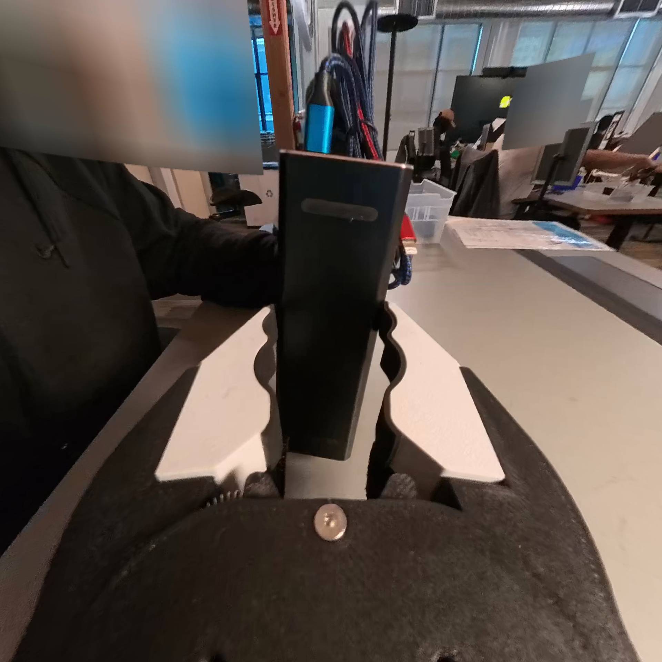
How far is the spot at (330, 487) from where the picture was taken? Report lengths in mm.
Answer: 193 millimetres.
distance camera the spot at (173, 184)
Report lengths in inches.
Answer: 118.7 inches.
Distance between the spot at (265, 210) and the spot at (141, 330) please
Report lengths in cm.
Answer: 390.8 centimetres.
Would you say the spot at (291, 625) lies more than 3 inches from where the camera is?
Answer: No.
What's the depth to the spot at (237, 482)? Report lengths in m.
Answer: 0.067 metres.
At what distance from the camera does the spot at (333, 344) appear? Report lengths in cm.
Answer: 13.7 centimetres.
